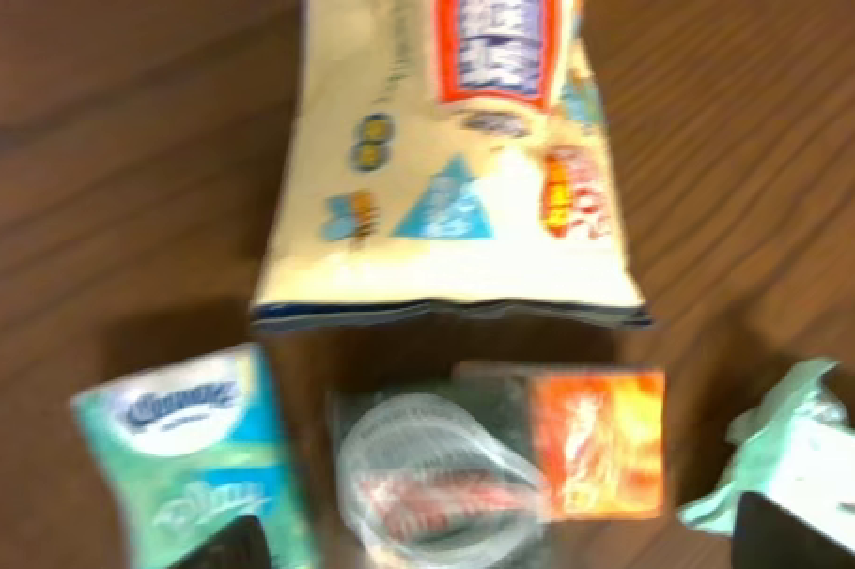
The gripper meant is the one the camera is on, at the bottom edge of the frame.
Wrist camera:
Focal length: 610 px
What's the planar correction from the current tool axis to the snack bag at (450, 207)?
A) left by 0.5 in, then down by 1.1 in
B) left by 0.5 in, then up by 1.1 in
B)
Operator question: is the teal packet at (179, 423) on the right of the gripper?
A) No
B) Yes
A)
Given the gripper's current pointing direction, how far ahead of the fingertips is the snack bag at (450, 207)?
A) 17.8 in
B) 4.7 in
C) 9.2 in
B)
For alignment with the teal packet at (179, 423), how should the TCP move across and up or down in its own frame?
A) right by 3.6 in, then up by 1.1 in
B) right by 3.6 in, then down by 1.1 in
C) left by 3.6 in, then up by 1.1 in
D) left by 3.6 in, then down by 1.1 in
D)
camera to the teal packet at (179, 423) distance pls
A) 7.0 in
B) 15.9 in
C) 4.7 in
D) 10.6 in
A)
